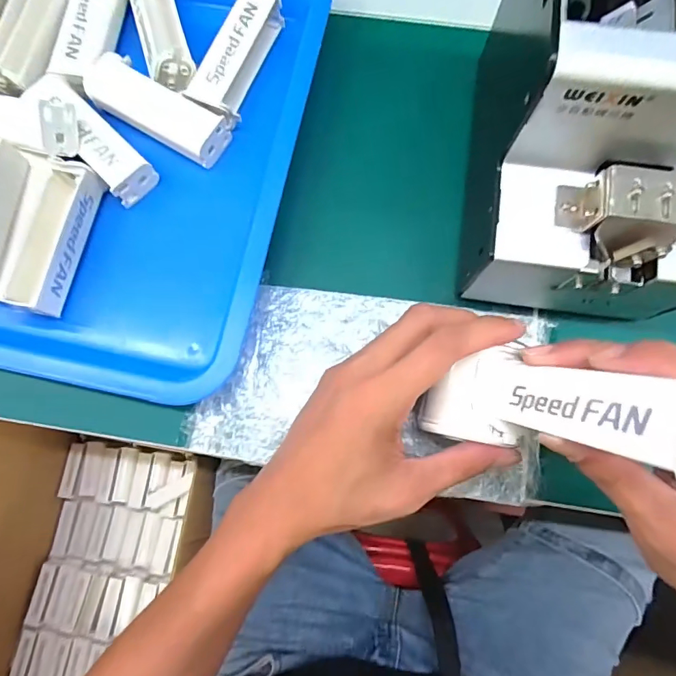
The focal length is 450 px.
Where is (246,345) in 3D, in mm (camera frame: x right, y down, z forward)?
(-61, 5, 301)

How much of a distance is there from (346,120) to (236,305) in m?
0.186

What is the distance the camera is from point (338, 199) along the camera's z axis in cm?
34.4

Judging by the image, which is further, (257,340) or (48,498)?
(48,498)

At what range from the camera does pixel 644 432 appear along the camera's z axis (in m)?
0.154

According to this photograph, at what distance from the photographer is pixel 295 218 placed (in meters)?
0.335

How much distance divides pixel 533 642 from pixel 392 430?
382 mm

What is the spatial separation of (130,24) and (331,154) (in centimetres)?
18.3

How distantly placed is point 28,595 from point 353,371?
94.3 centimetres

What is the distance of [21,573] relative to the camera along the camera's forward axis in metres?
0.807

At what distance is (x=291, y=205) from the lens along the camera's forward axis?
337 millimetres

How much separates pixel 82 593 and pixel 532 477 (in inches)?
35.57

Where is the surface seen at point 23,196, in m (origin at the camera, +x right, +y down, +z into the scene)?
(-0.211, -0.095, 0.303)

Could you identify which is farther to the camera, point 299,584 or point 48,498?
point 48,498

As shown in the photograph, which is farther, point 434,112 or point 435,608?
point 435,608

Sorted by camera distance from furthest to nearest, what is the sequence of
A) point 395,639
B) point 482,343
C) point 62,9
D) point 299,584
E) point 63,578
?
point 63,578, point 299,584, point 395,639, point 62,9, point 482,343

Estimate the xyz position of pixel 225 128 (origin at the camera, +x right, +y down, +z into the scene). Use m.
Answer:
(-0.081, -0.151, 0.326)

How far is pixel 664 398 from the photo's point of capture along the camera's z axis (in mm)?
151

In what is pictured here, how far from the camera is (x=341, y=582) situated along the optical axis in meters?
0.466

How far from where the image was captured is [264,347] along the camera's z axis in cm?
30.2

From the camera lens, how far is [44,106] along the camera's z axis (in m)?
0.283

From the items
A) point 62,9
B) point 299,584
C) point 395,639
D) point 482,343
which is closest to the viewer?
point 482,343

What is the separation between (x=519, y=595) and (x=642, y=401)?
41.5cm
